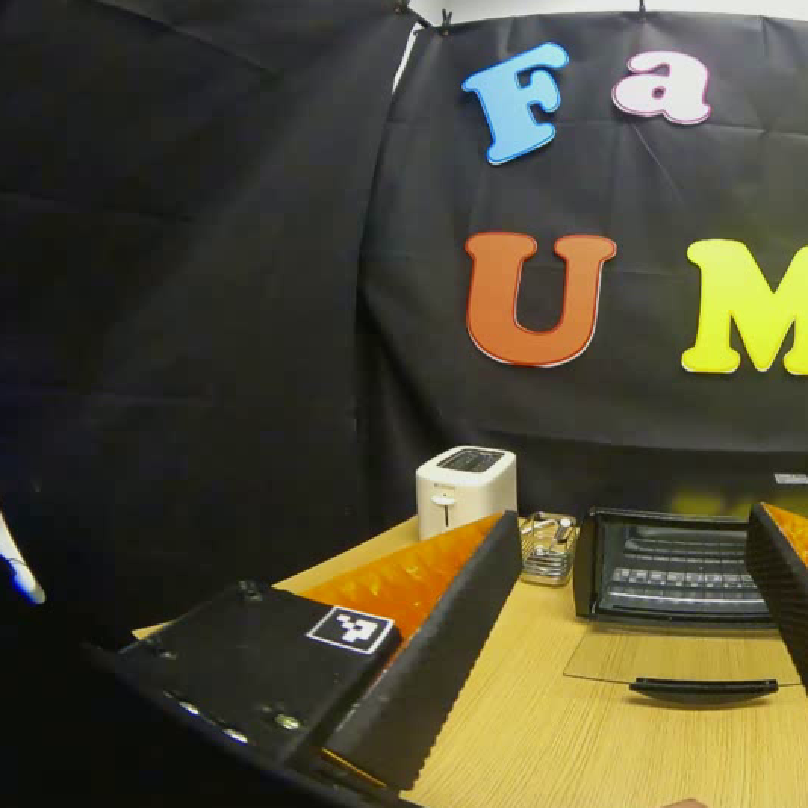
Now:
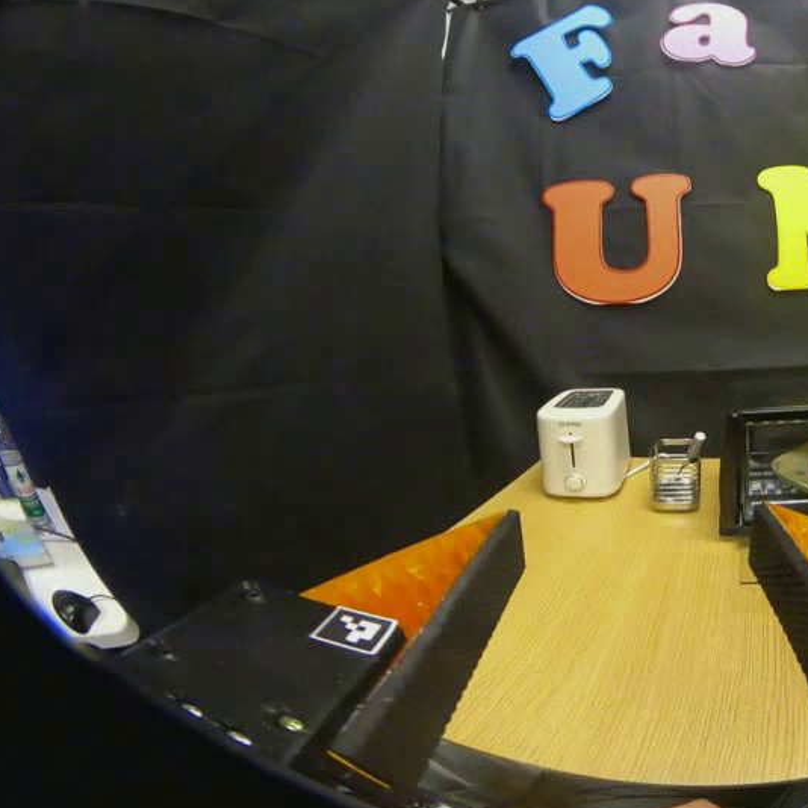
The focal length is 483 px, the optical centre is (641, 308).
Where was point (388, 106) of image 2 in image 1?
[330, 130]
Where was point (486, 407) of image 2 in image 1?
[388, 446]
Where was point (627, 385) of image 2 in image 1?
[521, 448]
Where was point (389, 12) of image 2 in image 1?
[350, 30]
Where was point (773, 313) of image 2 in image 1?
[684, 394]
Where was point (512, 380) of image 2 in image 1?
[414, 424]
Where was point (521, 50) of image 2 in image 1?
[472, 84]
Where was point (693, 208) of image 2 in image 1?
[615, 274]
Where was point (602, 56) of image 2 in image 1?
[551, 100]
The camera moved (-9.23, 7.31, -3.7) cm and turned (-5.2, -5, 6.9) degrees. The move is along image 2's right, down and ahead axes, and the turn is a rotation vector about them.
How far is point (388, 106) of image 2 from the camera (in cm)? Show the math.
Same point in image 1: (330, 130)
Lens distortion: too large to triangulate
Estimated depth: about 88.2 cm
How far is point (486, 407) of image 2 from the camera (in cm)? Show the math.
Same point in image 1: (388, 446)
Lens distortion: too large to triangulate
Estimated depth: about 103.0 cm
